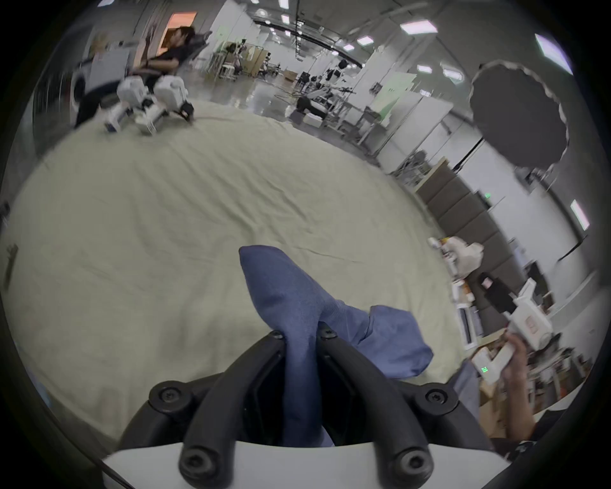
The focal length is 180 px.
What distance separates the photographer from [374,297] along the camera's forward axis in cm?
37.6

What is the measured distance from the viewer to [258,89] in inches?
131.70

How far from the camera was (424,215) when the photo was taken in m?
0.925

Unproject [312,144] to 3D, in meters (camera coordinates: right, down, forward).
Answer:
(0.032, -0.484, 0.779)

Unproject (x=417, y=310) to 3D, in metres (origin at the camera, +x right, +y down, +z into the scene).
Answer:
(0.314, 0.184, 0.426)

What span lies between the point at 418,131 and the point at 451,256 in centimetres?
251.7

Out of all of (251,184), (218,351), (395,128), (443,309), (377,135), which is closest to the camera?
(218,351)

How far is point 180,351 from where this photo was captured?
167 mm

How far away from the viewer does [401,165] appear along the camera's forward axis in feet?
7.904

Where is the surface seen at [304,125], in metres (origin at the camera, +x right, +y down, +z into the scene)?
(-0.027, -2.043, 2.654)

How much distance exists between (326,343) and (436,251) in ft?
3.030

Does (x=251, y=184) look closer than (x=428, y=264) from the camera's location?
Yes

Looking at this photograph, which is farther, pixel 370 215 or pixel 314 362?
pixel 370 215

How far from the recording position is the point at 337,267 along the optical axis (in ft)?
1.240

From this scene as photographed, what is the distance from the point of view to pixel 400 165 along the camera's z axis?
2.423 meters

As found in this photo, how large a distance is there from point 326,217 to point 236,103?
3.103m

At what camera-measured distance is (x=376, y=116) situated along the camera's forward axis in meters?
2.827

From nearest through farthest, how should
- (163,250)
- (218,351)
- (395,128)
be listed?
(218,351) → (163,250) → (395,128)

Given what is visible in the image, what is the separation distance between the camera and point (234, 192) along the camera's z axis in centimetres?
36.6

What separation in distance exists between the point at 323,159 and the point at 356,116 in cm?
461.0

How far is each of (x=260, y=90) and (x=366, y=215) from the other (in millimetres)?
4829

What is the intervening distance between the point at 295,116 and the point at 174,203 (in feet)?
11.314

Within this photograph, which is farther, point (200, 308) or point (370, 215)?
point (370, 215)
